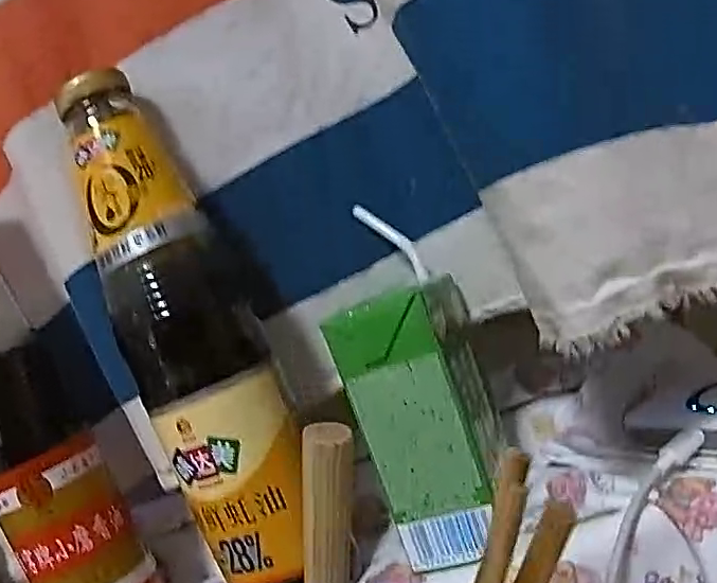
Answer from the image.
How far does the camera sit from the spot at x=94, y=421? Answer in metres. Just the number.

0.315

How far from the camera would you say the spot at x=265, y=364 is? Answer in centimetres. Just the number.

25.2

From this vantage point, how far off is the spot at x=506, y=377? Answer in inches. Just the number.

13.9

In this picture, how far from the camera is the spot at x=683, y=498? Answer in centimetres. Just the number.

21.7

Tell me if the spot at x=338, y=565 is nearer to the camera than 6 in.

Yes.

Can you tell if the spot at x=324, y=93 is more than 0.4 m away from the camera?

No.

